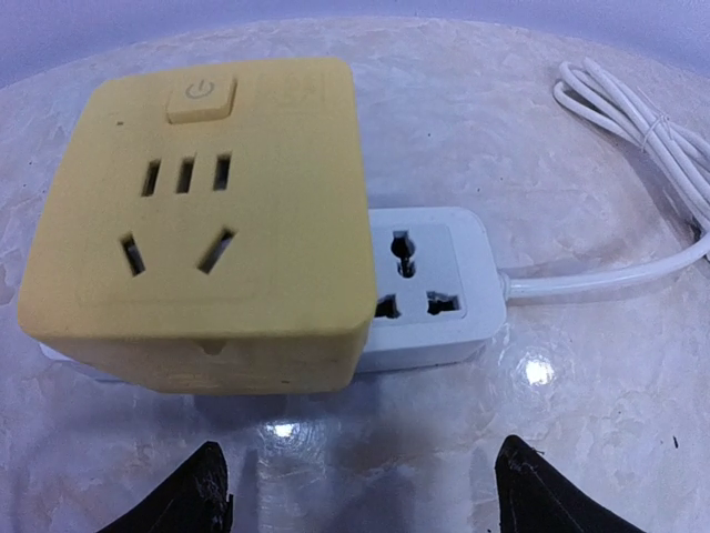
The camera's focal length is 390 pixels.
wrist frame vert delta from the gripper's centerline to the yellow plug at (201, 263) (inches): up by 2.5
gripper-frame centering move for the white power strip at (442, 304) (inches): right by 1.0 / up by 0.9
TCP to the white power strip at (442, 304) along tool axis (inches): 1.7
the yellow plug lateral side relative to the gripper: left
